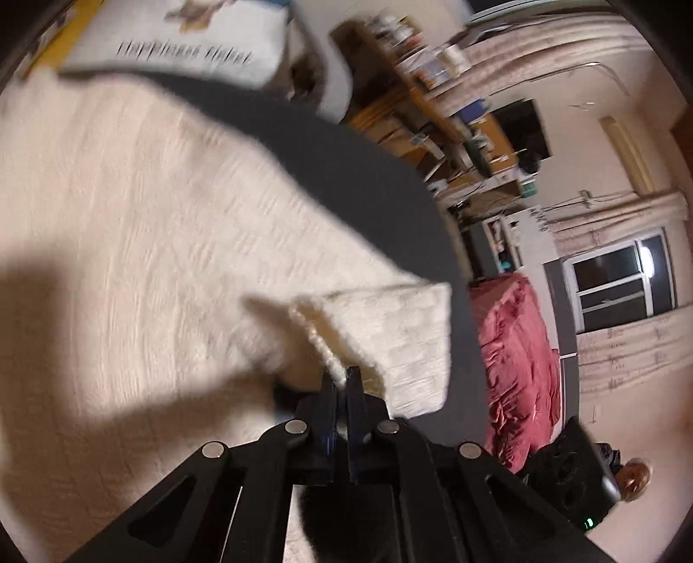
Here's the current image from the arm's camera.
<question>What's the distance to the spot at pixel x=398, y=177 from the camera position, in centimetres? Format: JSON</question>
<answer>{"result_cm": 34.5}</answer>
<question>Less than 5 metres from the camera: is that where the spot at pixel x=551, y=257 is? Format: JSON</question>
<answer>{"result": true}</answer>
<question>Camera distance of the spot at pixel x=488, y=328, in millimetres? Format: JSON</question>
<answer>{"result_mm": 720}</answer>
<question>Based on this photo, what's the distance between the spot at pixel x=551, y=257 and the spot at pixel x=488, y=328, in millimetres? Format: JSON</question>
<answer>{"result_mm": 1933}</answer>
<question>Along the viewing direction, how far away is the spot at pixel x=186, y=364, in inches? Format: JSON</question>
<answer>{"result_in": 4.1}</answer>
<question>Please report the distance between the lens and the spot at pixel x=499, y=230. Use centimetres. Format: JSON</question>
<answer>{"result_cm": 203.2}</answer>
